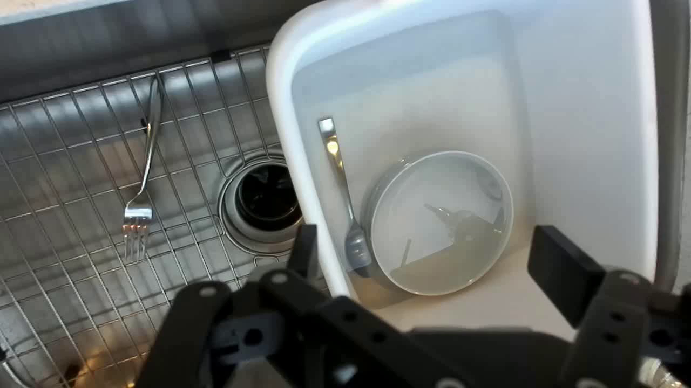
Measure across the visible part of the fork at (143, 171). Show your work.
True size: about 21.0 cm
Opposite edges: (132, 261), (155, 76)
Size in pixels = sqrt((155 - 132)^2 + (261 - 76)^2) = 186 px
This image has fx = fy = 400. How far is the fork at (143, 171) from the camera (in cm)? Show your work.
Distance = focal length * true size / size in pixels = 400 * 21.0 / 186 = 45.2 cm
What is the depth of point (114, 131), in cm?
41.1
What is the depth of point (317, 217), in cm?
29.6
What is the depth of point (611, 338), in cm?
8.5
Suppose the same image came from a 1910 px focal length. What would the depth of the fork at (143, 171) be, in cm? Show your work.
Distance = focal length * true size / size in pixels = 1910 * 21.0 / 186 = 215.6 cm
